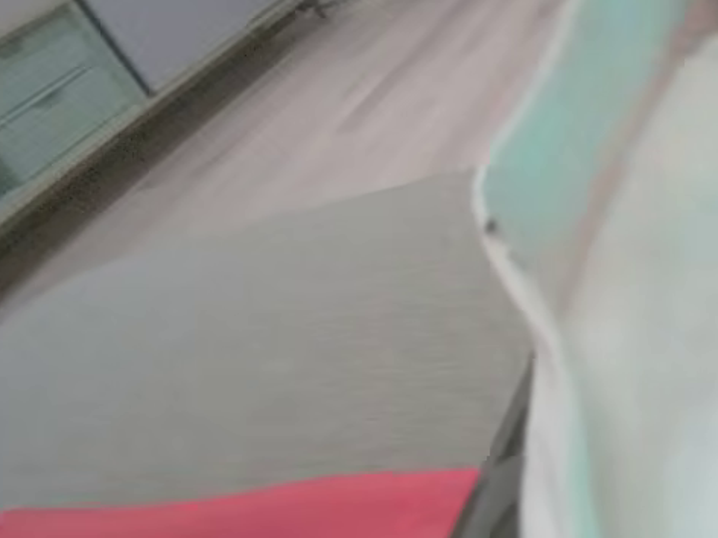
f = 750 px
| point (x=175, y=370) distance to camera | 38.4 cm. |
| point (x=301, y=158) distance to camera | 186.4 cm. |
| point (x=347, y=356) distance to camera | 30.6 cm. |
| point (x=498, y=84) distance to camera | 161.9 cm. |
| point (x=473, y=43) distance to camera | 194.7 cm. |
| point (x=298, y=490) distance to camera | 23.3 cm. |
